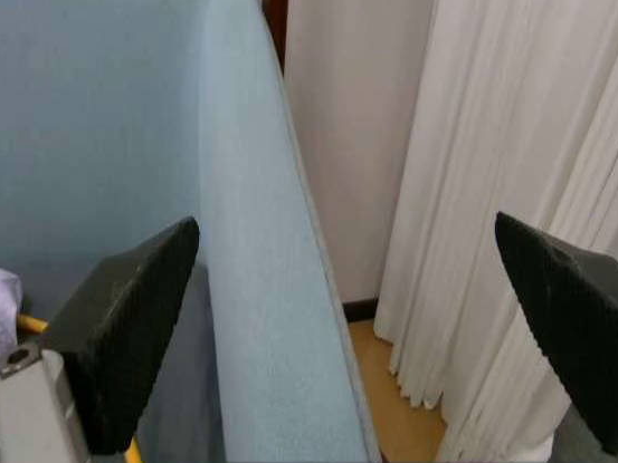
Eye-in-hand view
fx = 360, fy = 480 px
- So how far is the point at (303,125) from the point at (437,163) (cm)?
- 32.4 centimetres
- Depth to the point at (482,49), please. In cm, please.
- 68.6 centimetres
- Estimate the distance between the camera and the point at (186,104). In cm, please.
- 61.3 centimetres
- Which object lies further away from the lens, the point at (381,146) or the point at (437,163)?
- The point at (381,146)
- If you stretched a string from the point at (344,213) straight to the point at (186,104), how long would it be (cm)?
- 51.9 centimetres
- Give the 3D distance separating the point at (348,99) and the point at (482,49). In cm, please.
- 32.0 centimetres
